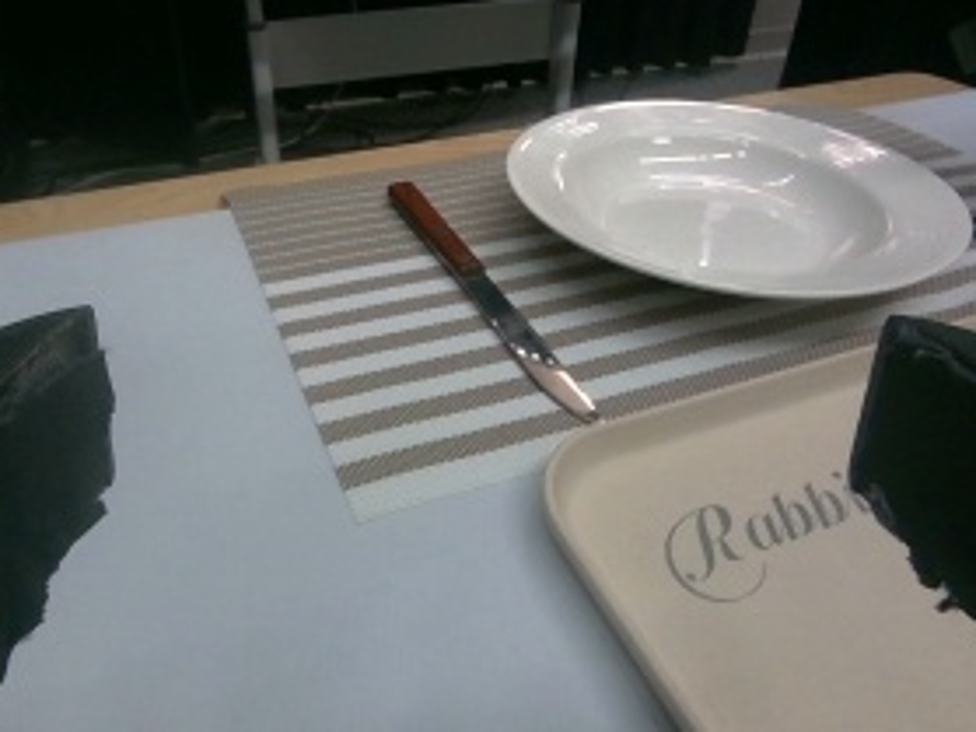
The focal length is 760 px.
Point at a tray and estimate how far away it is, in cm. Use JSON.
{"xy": [788, 635], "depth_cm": 20.9}
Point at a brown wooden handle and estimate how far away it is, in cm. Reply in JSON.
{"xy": [421, 215], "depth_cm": 39.7}
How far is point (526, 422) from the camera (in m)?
0.283
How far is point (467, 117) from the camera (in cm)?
220.4
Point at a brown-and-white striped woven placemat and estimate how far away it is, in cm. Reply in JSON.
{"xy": [439, 422], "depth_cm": 28.3}
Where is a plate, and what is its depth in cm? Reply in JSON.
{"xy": [736, 197], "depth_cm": 41.7}
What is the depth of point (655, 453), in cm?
26.5
